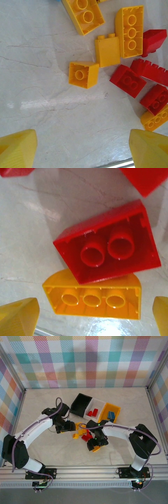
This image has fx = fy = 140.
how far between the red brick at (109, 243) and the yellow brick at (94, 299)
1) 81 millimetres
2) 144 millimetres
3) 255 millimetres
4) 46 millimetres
4) 46 millimetres
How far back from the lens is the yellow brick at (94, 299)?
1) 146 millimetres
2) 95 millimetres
2) 95 millimetres
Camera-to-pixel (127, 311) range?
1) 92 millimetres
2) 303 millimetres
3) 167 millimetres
1) 92 millimetres
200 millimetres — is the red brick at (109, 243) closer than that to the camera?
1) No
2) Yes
2) Yes
